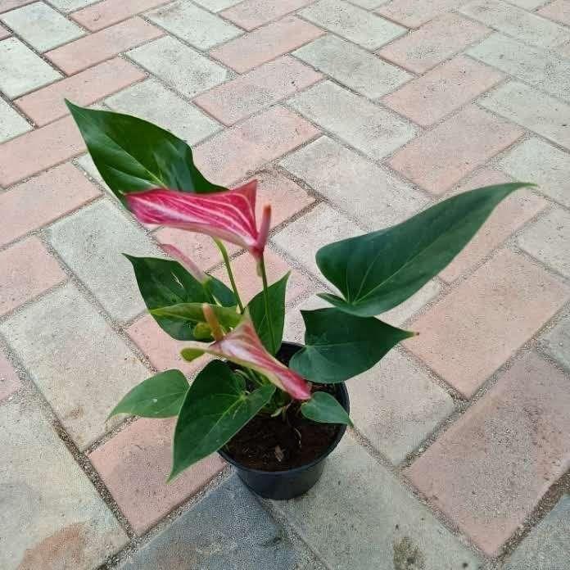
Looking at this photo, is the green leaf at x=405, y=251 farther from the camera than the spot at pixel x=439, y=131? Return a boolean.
False
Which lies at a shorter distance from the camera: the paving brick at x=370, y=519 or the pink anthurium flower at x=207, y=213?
pink anthurium flower
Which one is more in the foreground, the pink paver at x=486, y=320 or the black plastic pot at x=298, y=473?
black plastic pot
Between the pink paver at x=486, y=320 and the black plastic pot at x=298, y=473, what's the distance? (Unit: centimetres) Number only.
35.8
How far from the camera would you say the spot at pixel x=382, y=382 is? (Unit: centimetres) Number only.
109.9
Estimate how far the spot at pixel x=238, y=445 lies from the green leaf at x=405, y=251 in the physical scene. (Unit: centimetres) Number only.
29.5
